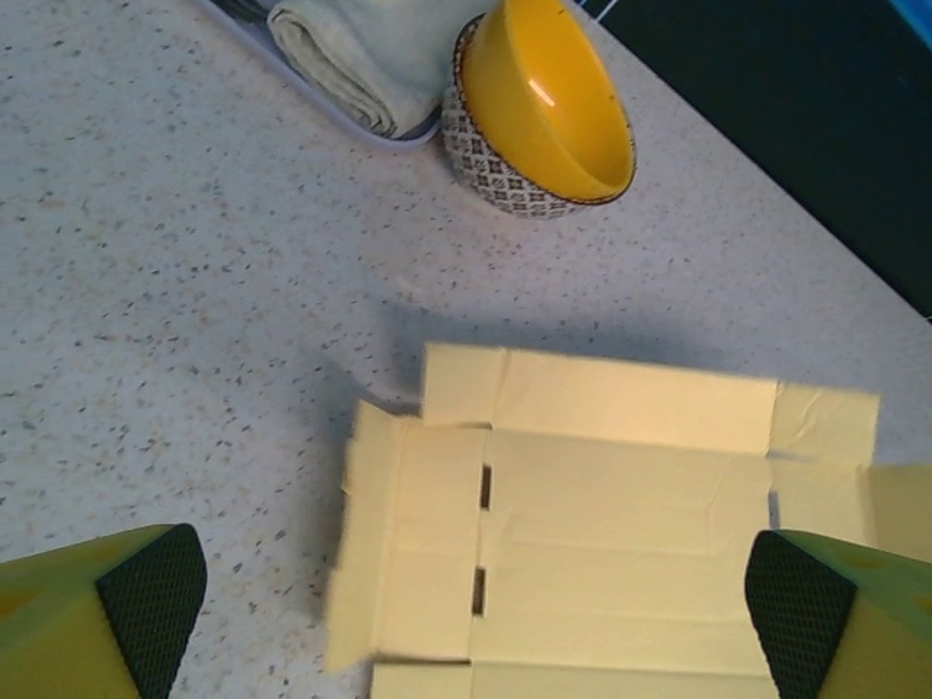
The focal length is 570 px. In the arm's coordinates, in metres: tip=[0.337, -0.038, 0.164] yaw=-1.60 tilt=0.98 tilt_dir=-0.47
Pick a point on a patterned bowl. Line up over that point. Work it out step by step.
Patterned bowl: at (481, 168)
Going straight down, the gripper lands at: (261, 565)
Error right in the image ≈ 0.068 m
Error up in the image ≈ 0.181 m
Image right, in the arm's axes = (cos(yaw), sin(yaw)) = (cos(-1.60), sin(-1.60)) = (-0.029, -1.000)
Image up, in the arm's axes = (-sin(yaw), cos(yaw)) = (1.000, -0.029)
Move = error right × image right + error up × image up = 0.068 × (-0.029, -1.000) + 0.181 × (1.000, -0.029) = (0.179, -0.073) m
Goal = tip + move = (0.337, -0.038) + (0.179, -0.073) = (0.516, -0.111) m
Length of the move = √(0.179² + (-0.073)²) = 0.193 m
Already lined up (within 0.02 m)? 0.193 ≥ 0.02, so no
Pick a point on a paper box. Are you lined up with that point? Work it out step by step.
Paper box: at (548, 530)
Going straight down, the gripper lands at: (261, 565)
Error right in the image ≈ 0.122 m
Error up in the image ≈ 0.018 m
Image right, in the arm's axes = (cos(yaw), sin(yaw)) = (cos(-1.60), sin(-1.60)) = (-0.029, -1.000)
Image up, in the arm's axes = (-sin(yaw), cos(yaw)) = (1.000, -0.029)
Move = error right × image right + error up × image up = 0.122 × (-0.029, -1.000) + 0.018 × (1.000, -0.029) = (0.014, -0.123) m
Goal = tip + move = (0.337, -0.038) + (0.014, -0.123) = (0.351, -0.161) m
Length of the move = √(0.014² + (-0.123)²) = 0.124 m
Lined up (within 0.02 m)? 0.124 ≥ 0.02, so no
